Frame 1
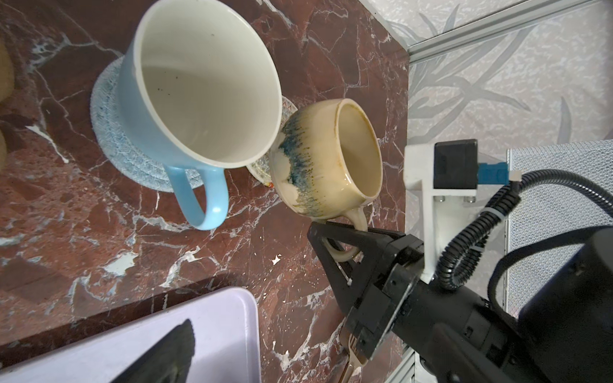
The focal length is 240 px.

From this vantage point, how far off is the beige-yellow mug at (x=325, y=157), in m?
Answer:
approximately 0.186 m
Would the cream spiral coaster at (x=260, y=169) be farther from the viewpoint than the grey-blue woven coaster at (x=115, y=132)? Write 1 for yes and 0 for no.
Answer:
1
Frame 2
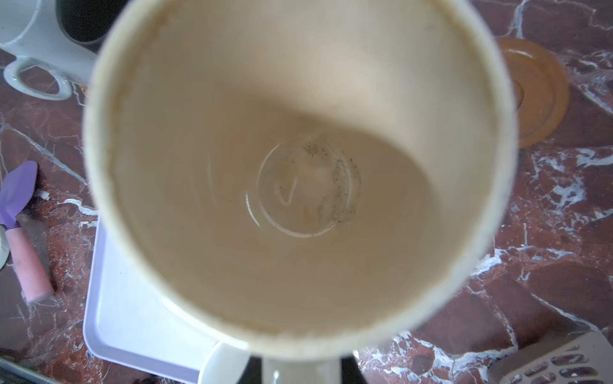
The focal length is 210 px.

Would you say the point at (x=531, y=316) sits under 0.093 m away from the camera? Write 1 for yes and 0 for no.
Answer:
0
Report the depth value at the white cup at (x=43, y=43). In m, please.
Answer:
approximately 0.237 m
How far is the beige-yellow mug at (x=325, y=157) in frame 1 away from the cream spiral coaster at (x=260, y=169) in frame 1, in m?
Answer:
approximately 0.115 m
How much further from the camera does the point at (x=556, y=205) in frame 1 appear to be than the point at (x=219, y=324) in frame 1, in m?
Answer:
approximately 0.212 m
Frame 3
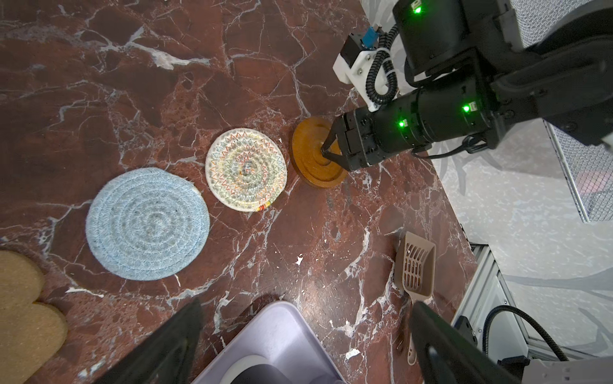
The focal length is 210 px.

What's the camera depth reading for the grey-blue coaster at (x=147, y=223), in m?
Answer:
approximately 0.222 m
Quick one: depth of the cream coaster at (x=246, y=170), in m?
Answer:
approximately 0.283 m
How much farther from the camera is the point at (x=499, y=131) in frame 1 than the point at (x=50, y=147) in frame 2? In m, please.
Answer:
0.191 m
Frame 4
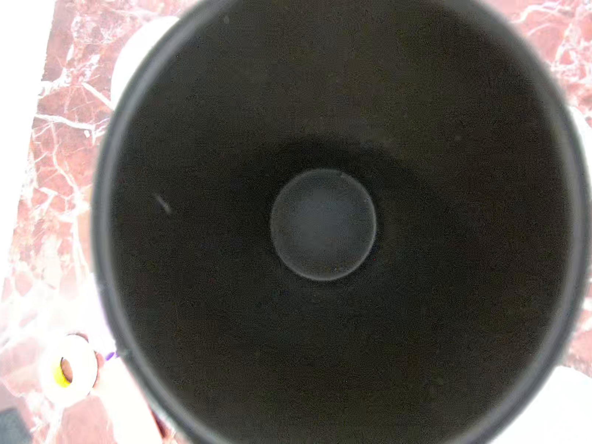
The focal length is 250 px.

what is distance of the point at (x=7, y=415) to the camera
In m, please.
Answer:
approximately 0.097 m
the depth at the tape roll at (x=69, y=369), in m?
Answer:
approximately 0.314 m
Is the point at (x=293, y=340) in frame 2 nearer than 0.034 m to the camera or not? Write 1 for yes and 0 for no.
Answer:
0
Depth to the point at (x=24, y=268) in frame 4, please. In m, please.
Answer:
approximately 0.345 m
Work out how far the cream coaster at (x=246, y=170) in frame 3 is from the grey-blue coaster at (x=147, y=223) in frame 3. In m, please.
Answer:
approximately 0.119 m
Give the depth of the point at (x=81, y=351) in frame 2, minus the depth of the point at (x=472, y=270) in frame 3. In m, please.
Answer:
-0.220 m
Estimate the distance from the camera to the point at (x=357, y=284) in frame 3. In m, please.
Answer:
approximately 0.348 m
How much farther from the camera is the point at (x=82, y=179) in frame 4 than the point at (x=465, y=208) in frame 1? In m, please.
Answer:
0.167 m
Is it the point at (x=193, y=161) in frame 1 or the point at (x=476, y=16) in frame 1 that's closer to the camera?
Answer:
the point at (x=193, y=161) in frame 1
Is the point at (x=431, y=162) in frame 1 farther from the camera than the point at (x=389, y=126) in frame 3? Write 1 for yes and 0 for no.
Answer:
0
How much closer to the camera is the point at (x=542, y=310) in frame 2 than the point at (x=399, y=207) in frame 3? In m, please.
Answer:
0.222 m
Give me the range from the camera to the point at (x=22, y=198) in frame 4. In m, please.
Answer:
approximately 0.352 m
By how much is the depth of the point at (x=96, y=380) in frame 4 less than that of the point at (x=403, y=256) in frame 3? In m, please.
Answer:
0.073 m
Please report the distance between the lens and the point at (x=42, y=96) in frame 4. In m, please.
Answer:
approximately 0.351 m
